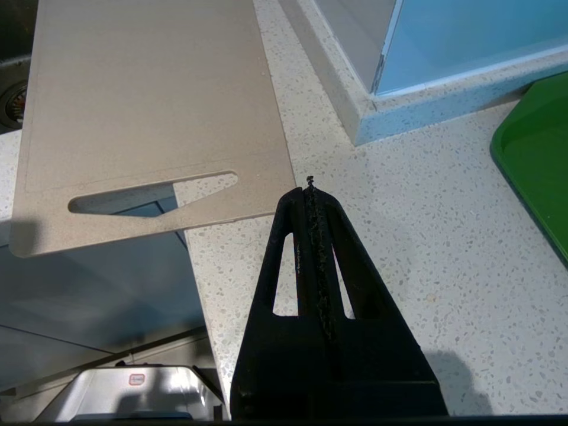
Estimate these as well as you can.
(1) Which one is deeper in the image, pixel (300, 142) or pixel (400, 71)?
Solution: pixel (300, 142)
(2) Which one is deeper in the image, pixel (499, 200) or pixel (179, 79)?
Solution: pixel (179, 79)
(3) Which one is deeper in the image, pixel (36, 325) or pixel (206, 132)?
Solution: pixel (36, 325)
